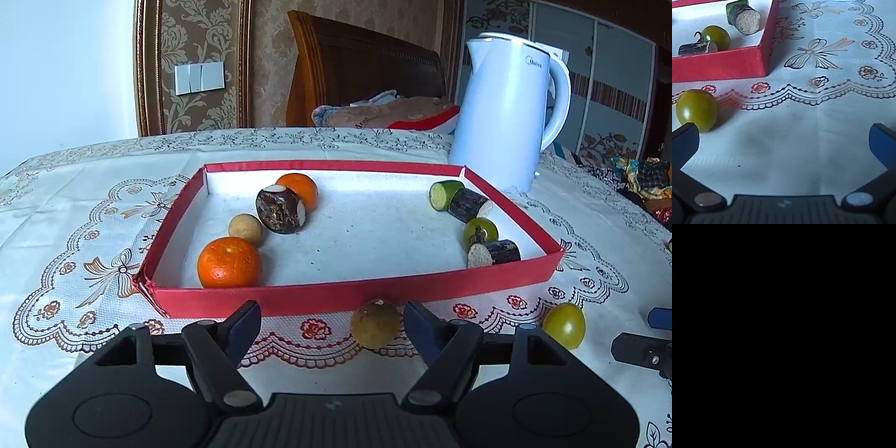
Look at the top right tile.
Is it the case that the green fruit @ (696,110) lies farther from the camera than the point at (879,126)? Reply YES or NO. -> YES
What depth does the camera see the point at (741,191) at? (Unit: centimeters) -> 15.3 centimeters
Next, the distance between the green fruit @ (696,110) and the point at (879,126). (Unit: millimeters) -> 126 millimeters
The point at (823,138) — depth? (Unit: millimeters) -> 176 millimeters
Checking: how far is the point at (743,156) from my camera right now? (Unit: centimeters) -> 17.6 centimeters
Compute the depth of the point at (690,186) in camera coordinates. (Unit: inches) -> 2.6 inches
